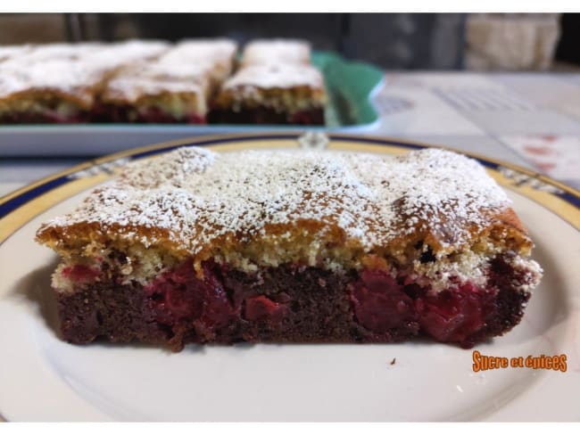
What's the biggest dimension of the cake square in dish at (294, 250), in inches? about 3.7 inches
